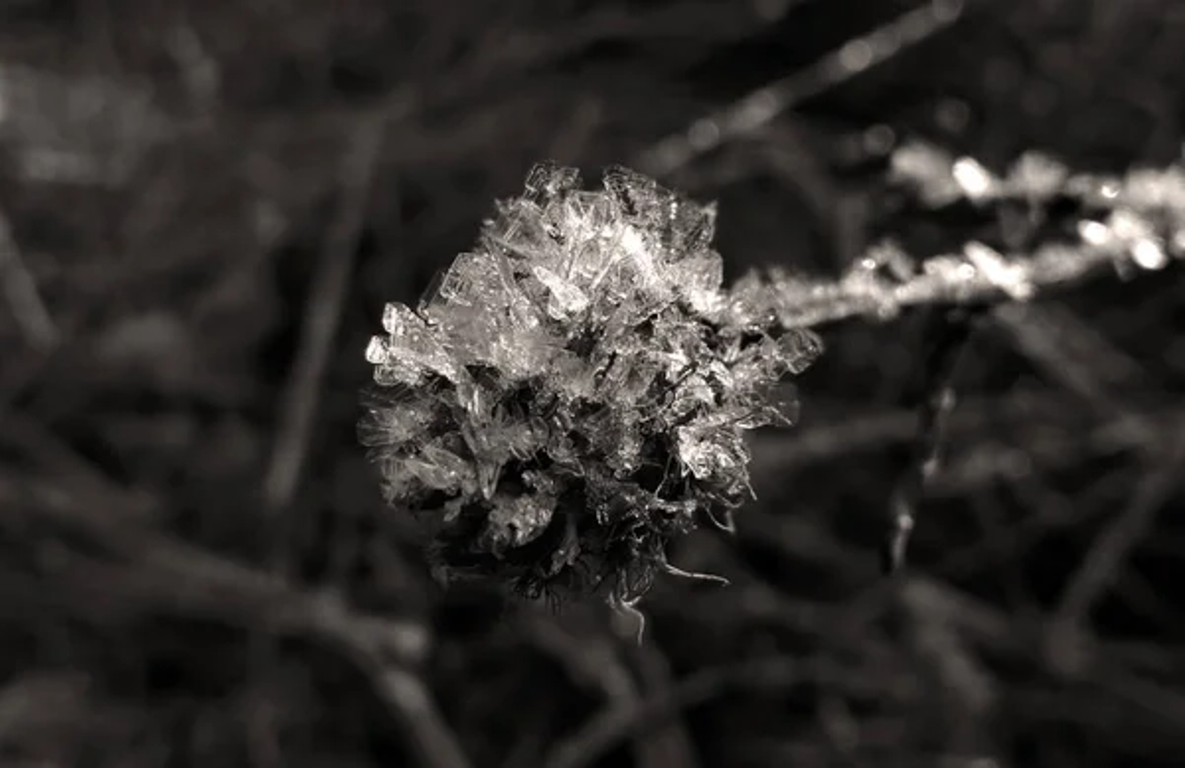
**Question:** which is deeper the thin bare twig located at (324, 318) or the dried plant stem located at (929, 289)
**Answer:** My answer is the thin bare twig.

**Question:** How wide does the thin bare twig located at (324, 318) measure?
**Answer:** roughly 0.2 cm

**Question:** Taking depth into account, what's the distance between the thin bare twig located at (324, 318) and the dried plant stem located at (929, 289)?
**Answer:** Just about 6.6 cm.

